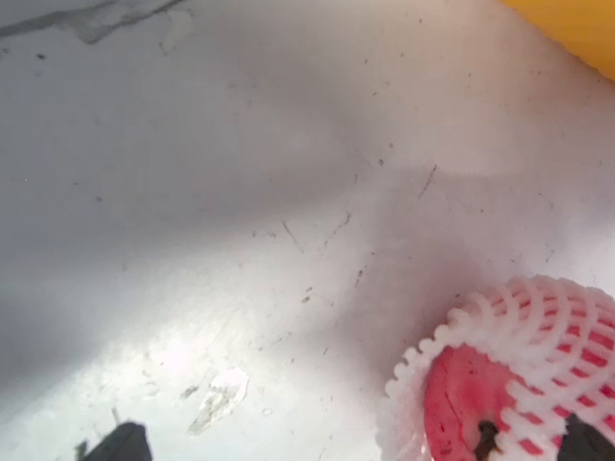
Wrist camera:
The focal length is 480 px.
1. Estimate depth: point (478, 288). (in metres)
Looks like 0.191 metres.
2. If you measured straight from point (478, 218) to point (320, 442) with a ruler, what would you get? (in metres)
My estimate is 0.094 metres.
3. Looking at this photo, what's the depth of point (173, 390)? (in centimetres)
Point (173, 390) sits about 13.7 centimetres away.
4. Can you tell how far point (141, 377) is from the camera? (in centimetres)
13.1 centimetres from the camera.
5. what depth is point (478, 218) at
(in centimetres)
Maybe 18.1 centimetres.
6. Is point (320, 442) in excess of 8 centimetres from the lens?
Yes
